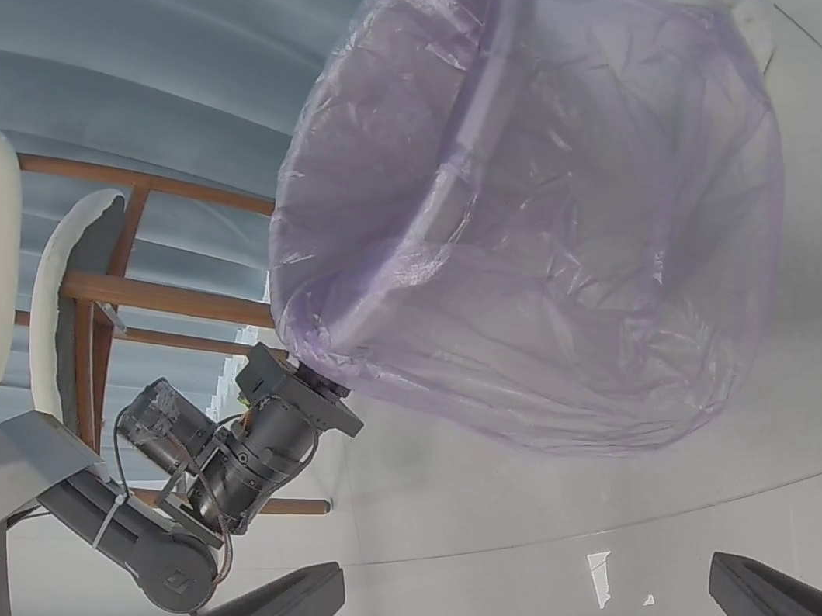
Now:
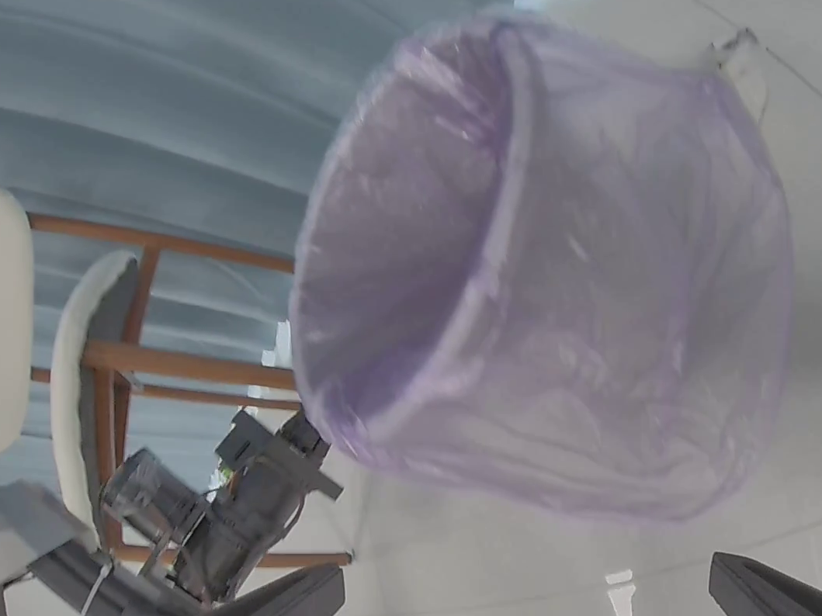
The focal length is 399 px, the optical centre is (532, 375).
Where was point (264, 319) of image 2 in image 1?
[251, 265]
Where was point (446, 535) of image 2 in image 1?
[424, 484]
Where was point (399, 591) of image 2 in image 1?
[376, 541]
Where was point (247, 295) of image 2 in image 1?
[235, 241]
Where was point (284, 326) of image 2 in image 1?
[273, 275]
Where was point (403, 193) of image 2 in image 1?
[391, 121]
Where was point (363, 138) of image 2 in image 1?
[353, 64]
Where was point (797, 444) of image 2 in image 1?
[783, 399]
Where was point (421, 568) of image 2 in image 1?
[398, 517]
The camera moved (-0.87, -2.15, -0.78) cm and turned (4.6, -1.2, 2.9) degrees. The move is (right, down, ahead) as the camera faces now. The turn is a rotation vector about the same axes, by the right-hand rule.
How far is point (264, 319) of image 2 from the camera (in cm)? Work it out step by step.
Match in image 1: (251, 265)
Lens distortion: too large to triangulate
Estimated depth ≈ 91.8 cm
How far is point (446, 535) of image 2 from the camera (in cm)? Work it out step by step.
Match in image 1: (424, 484)
Lens distortion: too large to triangulate
Estimated depth ≈ 49.0 cm
